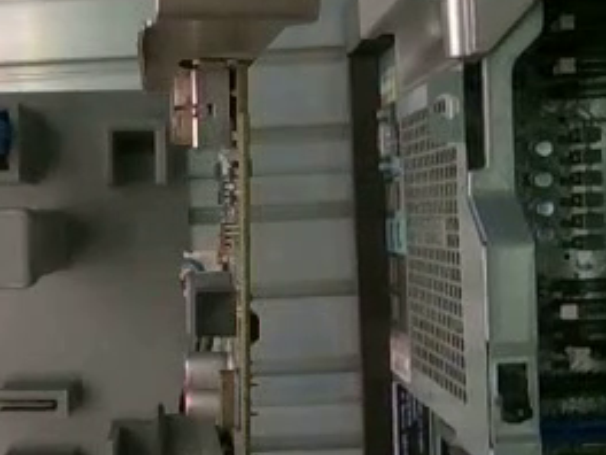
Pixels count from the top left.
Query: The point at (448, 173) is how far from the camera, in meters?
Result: Approx. 0.343 meters.
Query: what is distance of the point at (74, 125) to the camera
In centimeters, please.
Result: Approx. 45.4 centimeters.
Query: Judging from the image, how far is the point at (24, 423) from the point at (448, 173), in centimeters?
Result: Approx. 25.3 centimeters.
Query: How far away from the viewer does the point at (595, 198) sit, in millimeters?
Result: Approx. 466 millimeters.
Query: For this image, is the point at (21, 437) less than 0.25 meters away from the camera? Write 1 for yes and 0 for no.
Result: 0
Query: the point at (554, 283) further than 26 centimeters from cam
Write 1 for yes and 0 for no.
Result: 1
